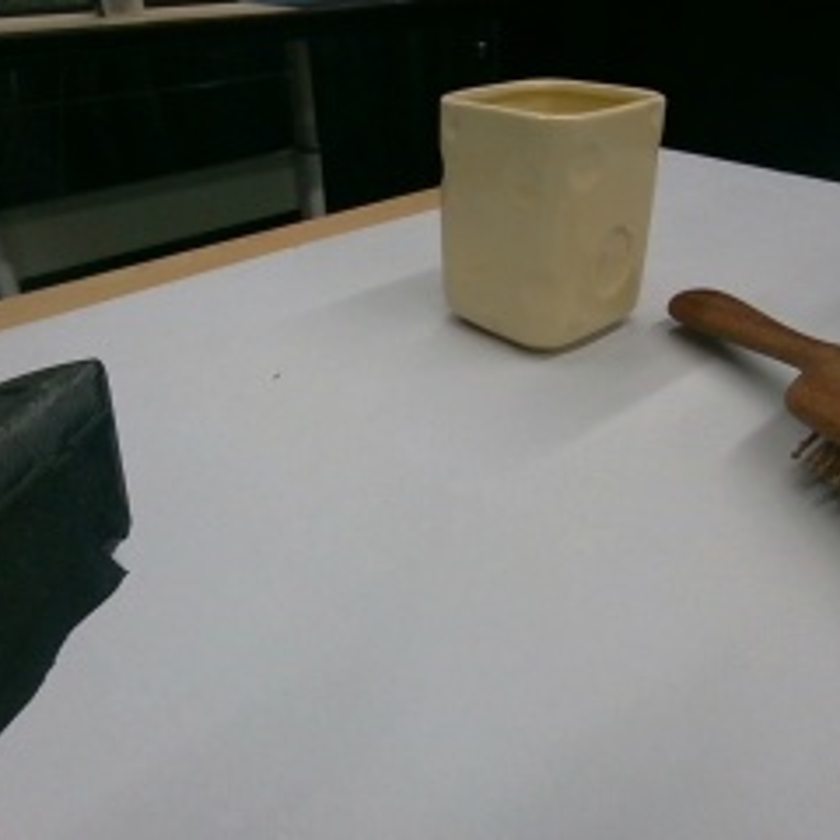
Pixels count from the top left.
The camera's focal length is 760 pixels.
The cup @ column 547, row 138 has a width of 9.6 centimeters.
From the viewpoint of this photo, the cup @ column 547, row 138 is 30.6 centimeters away.
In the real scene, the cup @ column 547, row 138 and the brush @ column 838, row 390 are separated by 14.7 centimeters, point to point.
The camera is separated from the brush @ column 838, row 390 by 25.5 centimeters.
